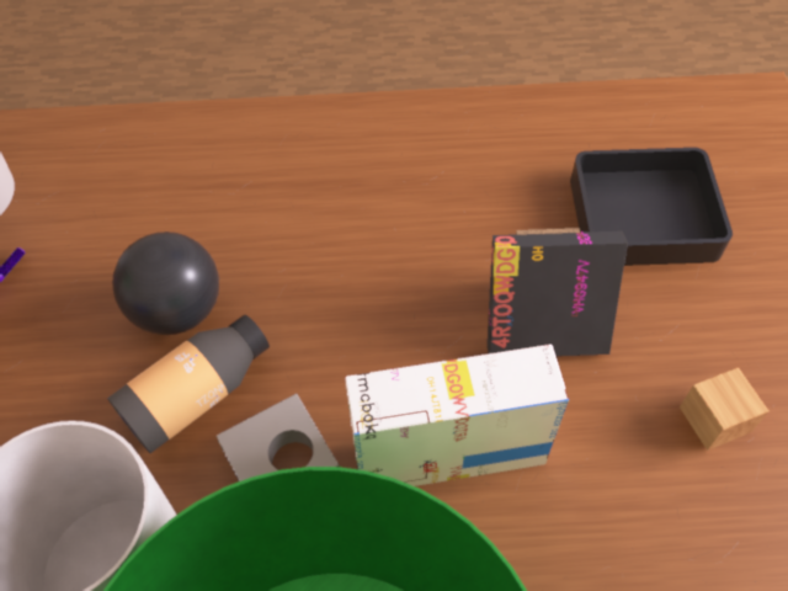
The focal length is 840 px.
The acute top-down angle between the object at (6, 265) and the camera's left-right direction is 64 degrees.
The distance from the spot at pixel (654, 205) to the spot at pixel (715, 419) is 0.20 m.
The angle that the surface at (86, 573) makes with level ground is 0 degrees.
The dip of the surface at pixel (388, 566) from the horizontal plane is 69 degrees.
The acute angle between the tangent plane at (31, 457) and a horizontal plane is 89 degrees.
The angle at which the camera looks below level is 57 degrees.
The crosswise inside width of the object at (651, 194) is 0.09 m.
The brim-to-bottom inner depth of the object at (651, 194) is 0.02 m.
